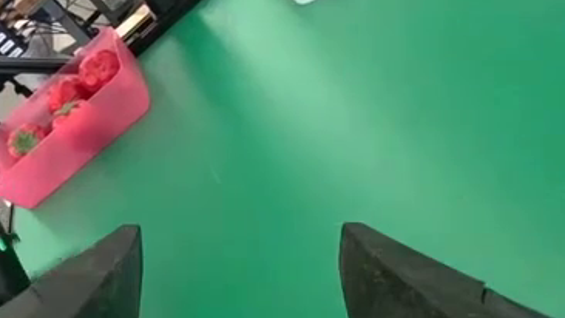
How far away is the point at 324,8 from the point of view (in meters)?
0.570

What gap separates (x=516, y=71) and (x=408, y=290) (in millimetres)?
341

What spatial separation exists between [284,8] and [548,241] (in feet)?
1.364

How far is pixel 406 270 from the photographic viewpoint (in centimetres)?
8.7

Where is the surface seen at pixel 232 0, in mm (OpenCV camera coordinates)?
(-73, -225, 718)

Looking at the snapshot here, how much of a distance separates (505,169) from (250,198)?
0.196m

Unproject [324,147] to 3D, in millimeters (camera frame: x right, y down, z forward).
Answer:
(33, -10, 434)

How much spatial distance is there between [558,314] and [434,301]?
0.772ft

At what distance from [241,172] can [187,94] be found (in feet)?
0.623

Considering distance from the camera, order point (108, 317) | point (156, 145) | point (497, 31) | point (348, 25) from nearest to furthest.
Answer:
point (108, 317)
point (497, 31)
point (348, 25)
point (156, 145)

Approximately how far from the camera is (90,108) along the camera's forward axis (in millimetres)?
612

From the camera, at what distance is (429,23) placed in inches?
18.17

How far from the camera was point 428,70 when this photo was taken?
1.403ft

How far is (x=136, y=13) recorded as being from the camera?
0.816 meters

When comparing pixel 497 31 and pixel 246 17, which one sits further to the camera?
pixel 246 17

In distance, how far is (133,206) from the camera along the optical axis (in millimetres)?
534

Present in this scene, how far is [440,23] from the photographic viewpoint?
45.4cm

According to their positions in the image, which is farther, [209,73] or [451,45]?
[209,73]

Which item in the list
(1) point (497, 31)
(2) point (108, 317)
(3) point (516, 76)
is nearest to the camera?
(2) point (108, 317)

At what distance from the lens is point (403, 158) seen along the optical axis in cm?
38.5

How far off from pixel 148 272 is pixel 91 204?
17.7cm

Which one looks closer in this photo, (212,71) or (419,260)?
(419,260)

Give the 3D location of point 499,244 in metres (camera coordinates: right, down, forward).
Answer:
(0.121, 0.049, 0.311)
